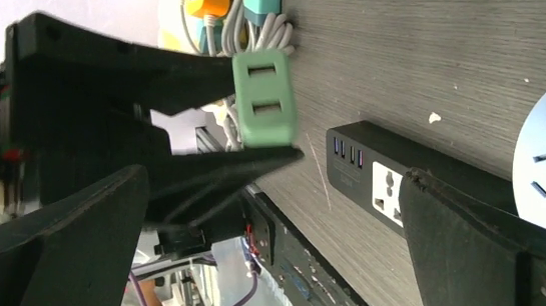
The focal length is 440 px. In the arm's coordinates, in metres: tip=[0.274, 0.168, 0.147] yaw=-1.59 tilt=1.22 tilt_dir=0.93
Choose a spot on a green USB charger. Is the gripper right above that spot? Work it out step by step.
Green USB charger: pixel (264, 104)
Spot straight below the gripper: (537, 125)
Gap right in the image ≈ -0.045 m
Gap up in the image ≈ 0.012 m
Image right, in the arm's axes = (cos(yaw), sin(yaw)) = (cos(-1.59), sin(-1.59)) = (-0.019, -1.000)
Image up, in the arm's axes = (-sin(yaw), cos(yaw)) = (1.000, -0.019)
Move = gap right · image right + gap up · image up = -0.045 · (-0.019, -1.000) + 0.012 · (1.000, -0.019) = (0.013, 0.045) m
Target = tip + move = (0.274, 0.168) + (0.013, 0.045) = (0.287, 0.213) m
Distance to move = √(0.013² + 0.045²) = 0.047 m
Lined up (within 0.02 m)? 0.047 ≥ 0.02, so no
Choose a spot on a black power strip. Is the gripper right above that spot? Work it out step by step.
Black power strip: pixel (371, 156)
Spot straight below the gripper: (537, 125)
Gap right in the image ≈ -0.089 m
Gap up in the image ≈ -0.043 m
Image right, in the arm's axes = (cos(yaw), sin(yaw)) = (cos(-1.59), sin(-1.59)) = (-0.019, -1.000)
Image up, in the arm's axes = (-sin(yaw), cos(yaw)) = (1.000, -0.019)
Move = gap right · image right + gap up · image up = -0.089 · (-0.019, -1.000) + (-0.043) · (1.000, -0.019) = (-0.041, 0.090) m
Target = tip + move = (0.274, 0.168) + (-0.041, 0.090) = (0.233, 0.258) m
Distance to move = √((-0.041)² + 0.090²) = 0.099 m
Lined up (within 0.02 m)? 0.099 ≥ 0.02, so no
